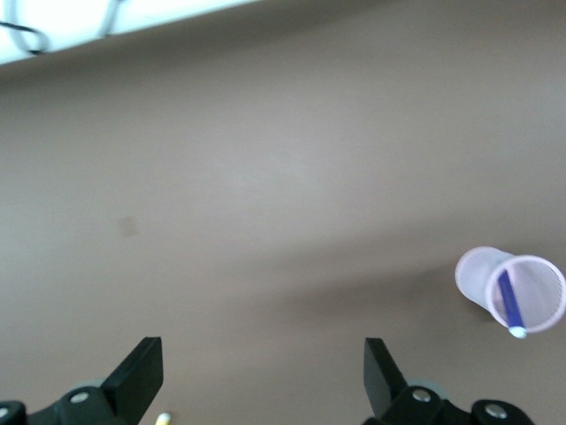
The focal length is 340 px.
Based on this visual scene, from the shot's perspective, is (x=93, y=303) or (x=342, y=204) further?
(x=93, y=303)

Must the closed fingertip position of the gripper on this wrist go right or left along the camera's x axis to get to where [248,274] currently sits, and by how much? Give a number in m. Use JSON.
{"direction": "left", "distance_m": 0.045}

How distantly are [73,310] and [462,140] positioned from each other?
638 mm

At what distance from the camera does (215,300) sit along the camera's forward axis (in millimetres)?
518

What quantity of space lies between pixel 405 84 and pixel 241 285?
374 mm

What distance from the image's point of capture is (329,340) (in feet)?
1.68

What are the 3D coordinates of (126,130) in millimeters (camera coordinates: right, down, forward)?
(-238, -128, 511)

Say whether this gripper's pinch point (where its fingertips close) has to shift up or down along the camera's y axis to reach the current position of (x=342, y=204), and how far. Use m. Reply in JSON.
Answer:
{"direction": "up", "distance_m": 0.080}

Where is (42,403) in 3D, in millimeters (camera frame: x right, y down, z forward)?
(-392, 300, 547)

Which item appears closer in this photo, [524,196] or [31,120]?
[524,196]

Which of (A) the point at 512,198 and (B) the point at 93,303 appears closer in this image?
(A) the point at 512,198

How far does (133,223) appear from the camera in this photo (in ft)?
1.70

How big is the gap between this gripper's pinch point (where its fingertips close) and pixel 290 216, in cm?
34.5

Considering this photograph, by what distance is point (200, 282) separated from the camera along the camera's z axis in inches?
20.40

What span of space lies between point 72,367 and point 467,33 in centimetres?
77.4

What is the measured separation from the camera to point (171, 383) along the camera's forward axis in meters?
0.53

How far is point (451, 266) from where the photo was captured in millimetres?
492

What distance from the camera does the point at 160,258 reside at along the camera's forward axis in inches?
20.47

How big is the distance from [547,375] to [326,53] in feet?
1.85

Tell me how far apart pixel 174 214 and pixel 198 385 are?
26.7 cm

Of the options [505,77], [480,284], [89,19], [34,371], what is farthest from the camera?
[34,371]

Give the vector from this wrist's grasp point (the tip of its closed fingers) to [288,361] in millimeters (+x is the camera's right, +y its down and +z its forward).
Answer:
(15, 157, 352)

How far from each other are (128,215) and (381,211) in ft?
1.24

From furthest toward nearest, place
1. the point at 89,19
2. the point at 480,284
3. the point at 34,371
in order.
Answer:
the point at 34,371, the point at 89,19, the point at 480,284

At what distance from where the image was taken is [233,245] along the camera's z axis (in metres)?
0.51

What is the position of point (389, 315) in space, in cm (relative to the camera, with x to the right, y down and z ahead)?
(15.3, 14.6, 50.2)

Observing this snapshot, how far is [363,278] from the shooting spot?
0.50 m
